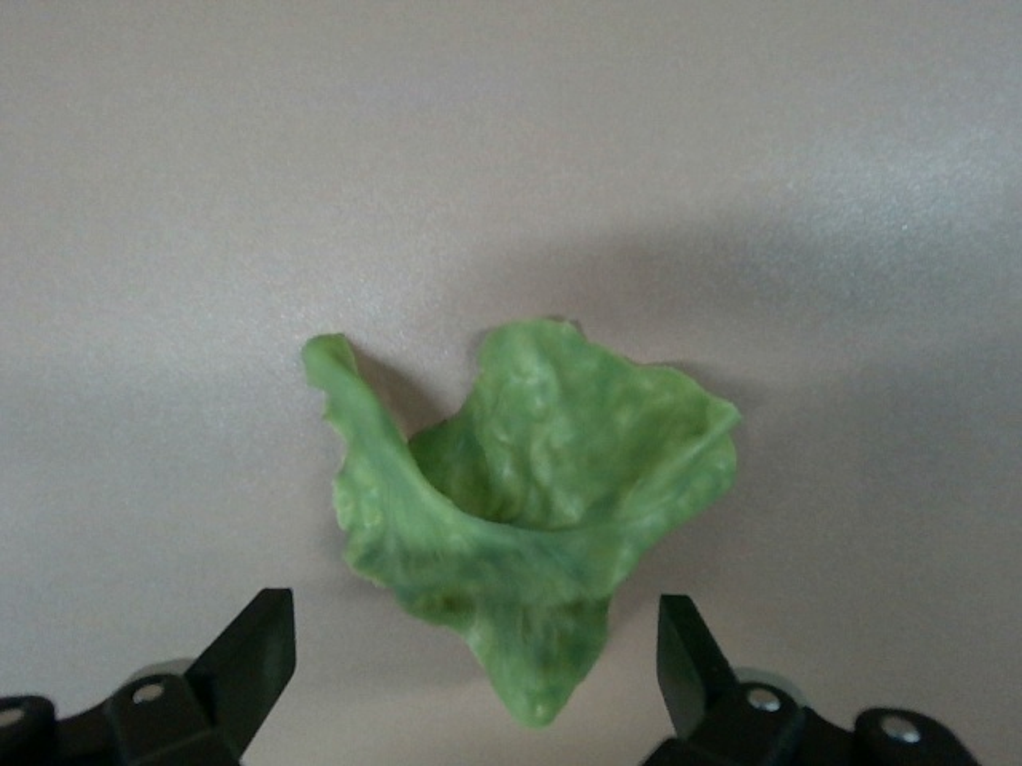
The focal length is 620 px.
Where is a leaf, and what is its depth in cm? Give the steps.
Position in the image: (527, 527)
Edges: (387, 588), (580, 332)
Size in pixels = sqrt((580 - 387)^2 + (588 - 332)^2) = 321 px
Actual size ≈ 8.9 cm
Distance from the camera = focal length * actual size / size in pixels = 620 * 8.9 / 321 = 17.2 cm
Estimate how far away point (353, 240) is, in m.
0.183
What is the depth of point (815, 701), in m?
0.194
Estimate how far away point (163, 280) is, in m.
0.187
